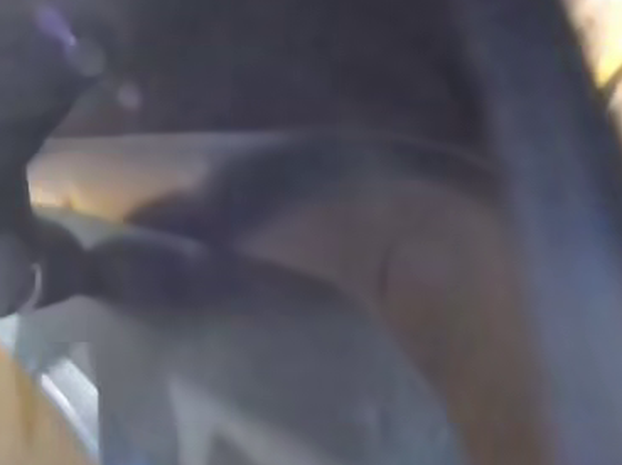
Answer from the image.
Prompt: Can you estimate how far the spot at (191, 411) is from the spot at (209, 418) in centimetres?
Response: 0.4 cm.

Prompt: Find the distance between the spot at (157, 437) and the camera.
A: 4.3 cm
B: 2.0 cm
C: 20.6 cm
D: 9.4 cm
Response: D

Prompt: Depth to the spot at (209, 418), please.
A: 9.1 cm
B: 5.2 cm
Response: A

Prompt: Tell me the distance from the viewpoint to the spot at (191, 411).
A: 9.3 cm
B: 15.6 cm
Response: A

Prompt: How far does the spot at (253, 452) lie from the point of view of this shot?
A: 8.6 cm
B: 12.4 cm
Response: A

